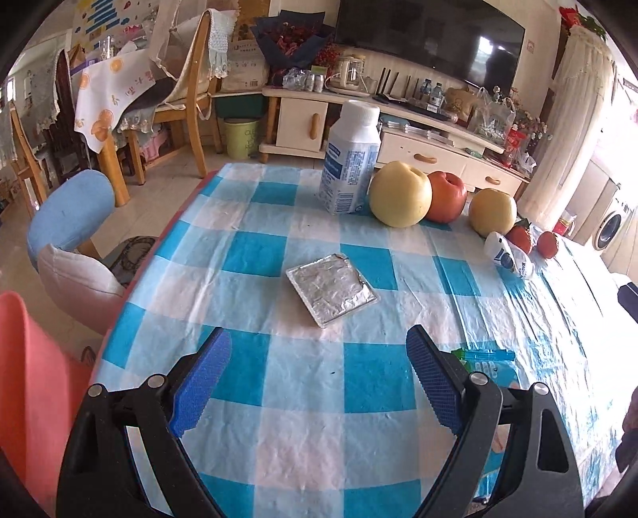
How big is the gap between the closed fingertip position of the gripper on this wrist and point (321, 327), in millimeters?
52

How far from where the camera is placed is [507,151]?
1114 mm

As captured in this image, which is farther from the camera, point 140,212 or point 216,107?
point 216,107

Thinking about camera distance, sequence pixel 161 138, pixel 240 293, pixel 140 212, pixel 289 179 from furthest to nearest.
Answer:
pixel 161 138, pixel 140 212, pixel 289 179, pixel 240 293

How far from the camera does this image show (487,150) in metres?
1.192

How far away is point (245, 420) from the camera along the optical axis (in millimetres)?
132

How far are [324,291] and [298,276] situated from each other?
0.026 metres

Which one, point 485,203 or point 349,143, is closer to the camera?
point 349,143

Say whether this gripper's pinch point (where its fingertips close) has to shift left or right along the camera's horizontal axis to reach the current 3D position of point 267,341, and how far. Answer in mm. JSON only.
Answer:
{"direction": "left", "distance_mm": 40}

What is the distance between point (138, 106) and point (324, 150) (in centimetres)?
105.5

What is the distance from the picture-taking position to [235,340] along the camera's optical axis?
0.171 metres

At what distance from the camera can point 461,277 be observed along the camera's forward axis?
254 millimetres

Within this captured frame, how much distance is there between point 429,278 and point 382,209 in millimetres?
94

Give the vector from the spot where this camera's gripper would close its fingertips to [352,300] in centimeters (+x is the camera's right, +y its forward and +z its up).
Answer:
(2.7, 7.1, 0.4)

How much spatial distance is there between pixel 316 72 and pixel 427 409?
1.436 metres

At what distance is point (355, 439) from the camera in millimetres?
133

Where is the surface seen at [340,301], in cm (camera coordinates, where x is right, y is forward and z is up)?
(1.6, 19.9, -3.1)

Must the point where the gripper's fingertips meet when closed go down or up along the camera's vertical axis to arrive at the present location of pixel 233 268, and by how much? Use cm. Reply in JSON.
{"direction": "up", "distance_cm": 3.0}

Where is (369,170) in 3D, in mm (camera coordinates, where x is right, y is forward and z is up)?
(55, 259, 105)

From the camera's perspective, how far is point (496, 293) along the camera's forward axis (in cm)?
24.3

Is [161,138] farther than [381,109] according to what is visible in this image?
Yes

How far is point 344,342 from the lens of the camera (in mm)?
184

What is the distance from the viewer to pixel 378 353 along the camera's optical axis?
0.592 feet

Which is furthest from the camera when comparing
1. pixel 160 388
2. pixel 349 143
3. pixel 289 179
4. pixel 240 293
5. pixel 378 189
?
pixel 289 179

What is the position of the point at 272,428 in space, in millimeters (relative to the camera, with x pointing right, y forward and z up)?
(-32, 131, -108)

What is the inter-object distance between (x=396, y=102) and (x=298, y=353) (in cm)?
146.6

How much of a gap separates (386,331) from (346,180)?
16.4cm
